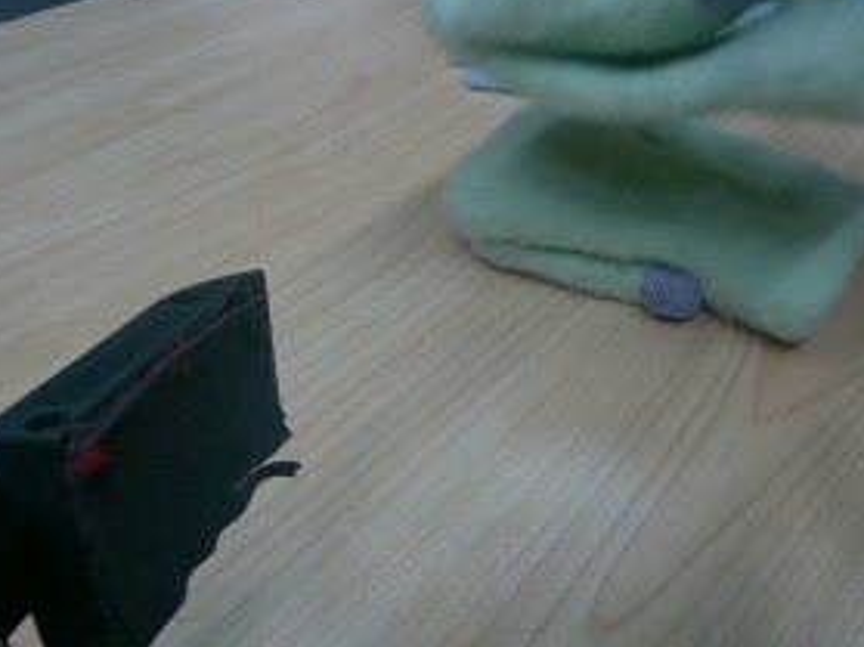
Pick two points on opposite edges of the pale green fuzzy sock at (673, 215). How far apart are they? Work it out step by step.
Real size ≈ 10.9 cm
Endpoints: (465, 163), (855, 261)
Size in the image = √((855 - 465)² + (261 - 163)²) = 402 px
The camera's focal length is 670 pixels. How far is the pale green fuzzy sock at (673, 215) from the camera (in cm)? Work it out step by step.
Depth = focal length × real size / size in the image = 670 × 10.9 / 402 = 18.2 cm
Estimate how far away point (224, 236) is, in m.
0.217
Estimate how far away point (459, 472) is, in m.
0.145
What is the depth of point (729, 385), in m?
0.158
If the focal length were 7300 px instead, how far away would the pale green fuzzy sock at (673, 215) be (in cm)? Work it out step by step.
Depth = focal length × real size / size in the image = 7300 × 10.9 / 402 = 197.9 cm
